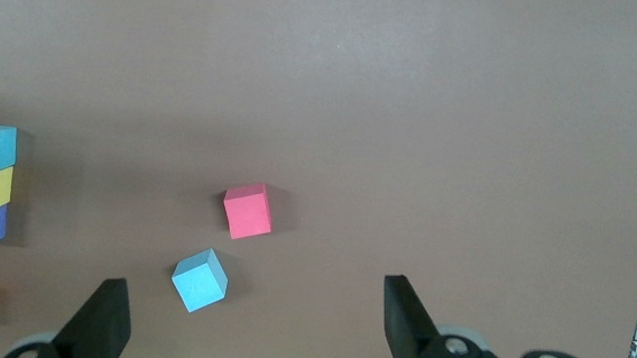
Treating the image as a 2D array with row 0 at the bottom, is the light blue cube located at (200, 280) in a higher-numbered row than the pink-red cube located at (245, 203)? Format: JSON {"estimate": "no"}
Scanning upward from the bottom edge of the image, which of the light blue cube located at (200, 280) or the pink-red cube located at (245, 203) do you hit first? Format: JSON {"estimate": "the light blue cube"}
